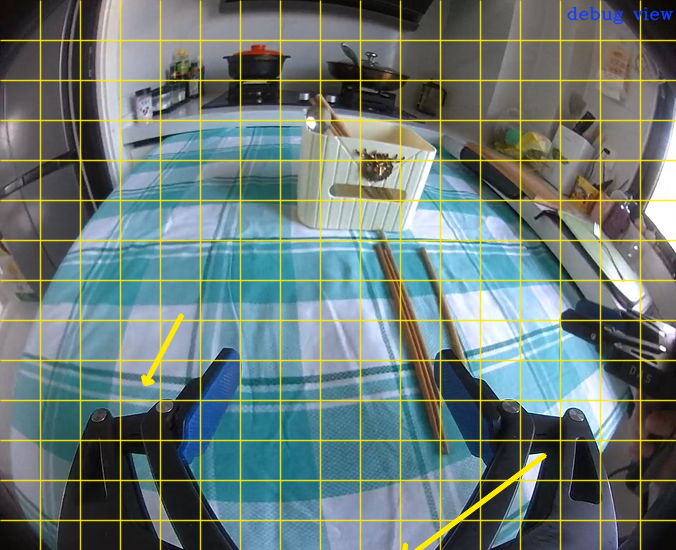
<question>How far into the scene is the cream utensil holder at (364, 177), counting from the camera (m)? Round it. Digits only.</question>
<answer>0.28</answer>
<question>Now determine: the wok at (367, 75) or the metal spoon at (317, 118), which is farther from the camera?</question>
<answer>wok</answer>
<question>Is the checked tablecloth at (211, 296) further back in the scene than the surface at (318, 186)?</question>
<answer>No</answer>
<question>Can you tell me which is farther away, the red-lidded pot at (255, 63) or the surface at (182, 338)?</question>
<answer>red-lidded pot at (255, 63)</answer>
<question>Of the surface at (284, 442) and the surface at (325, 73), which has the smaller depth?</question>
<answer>surface at (284, 442)</answer>
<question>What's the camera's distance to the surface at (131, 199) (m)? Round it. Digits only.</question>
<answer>0.33</answer>
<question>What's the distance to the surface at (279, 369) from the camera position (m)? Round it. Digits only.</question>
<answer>0.20</answer>
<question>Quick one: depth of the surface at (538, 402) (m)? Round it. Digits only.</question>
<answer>0.19</answer>
